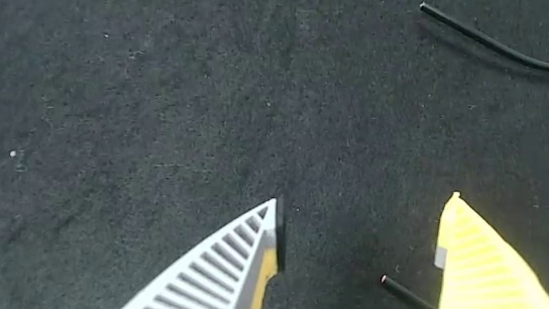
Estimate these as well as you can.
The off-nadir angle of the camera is 17 deg.
